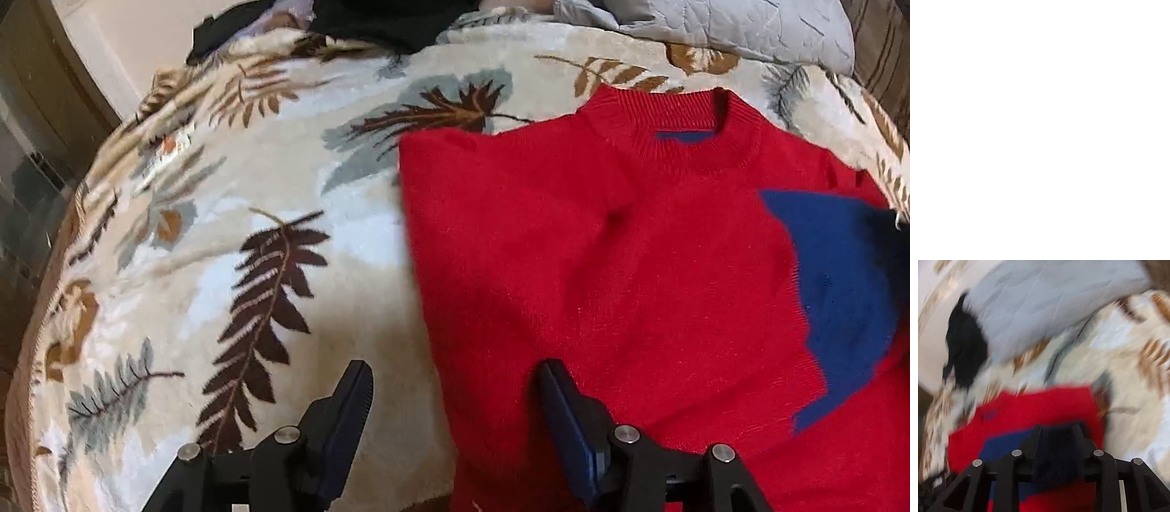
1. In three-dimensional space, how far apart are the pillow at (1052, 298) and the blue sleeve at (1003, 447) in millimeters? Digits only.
338
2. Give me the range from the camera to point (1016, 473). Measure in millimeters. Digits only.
65
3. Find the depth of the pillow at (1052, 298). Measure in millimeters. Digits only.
277
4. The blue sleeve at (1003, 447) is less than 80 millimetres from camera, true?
nope
